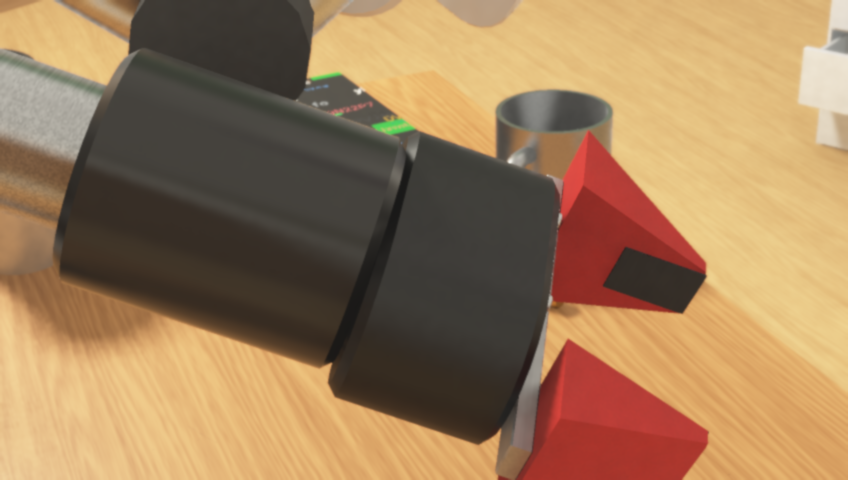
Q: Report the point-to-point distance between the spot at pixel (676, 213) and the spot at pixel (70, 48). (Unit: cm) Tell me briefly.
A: Roughly 170.4 centimeters.
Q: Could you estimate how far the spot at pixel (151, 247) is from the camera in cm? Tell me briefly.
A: Close to 34.1 centimeters.
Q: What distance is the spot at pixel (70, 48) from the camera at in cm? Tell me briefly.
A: I'd say 344.5 centimeters.
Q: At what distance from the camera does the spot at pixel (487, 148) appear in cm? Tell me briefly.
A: Depth: 92.9 centimeters.
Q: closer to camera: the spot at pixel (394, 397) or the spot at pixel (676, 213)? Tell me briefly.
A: Going with the spot at pixel (394, 397).
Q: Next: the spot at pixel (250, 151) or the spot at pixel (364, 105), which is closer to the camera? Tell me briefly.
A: Going with the spot at pixel (250, 151).
